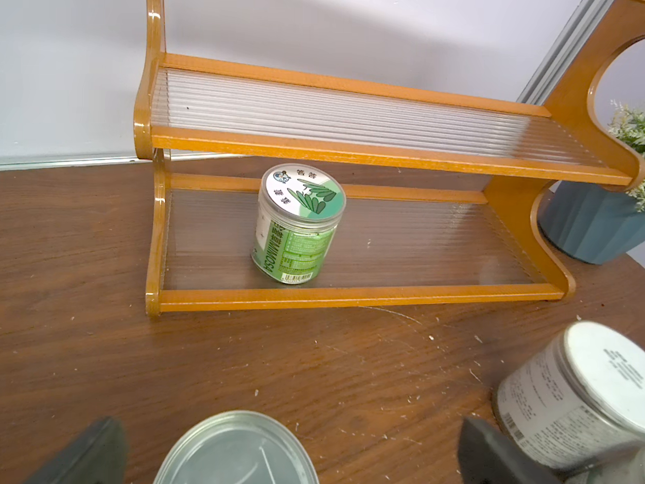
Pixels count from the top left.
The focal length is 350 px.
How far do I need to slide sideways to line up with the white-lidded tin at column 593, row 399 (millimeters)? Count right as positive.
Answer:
220
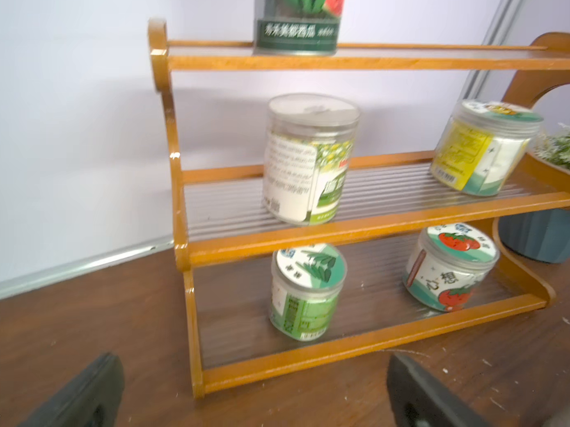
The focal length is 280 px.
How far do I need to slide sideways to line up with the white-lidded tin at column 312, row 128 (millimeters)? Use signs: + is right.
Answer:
51
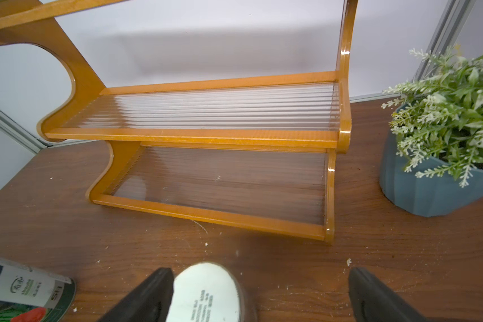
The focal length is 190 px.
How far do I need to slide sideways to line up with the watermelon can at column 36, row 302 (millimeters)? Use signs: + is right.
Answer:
-301
